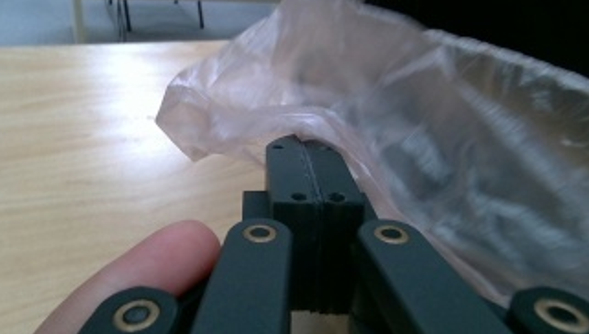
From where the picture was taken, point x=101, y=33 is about 188 centimeters away.
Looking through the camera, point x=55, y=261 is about 24 centimeters away.
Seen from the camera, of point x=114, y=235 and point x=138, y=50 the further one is point x=138, y=50.
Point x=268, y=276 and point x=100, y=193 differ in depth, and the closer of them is point x=268, y=276.
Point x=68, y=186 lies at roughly 29 centimeters from the camera.
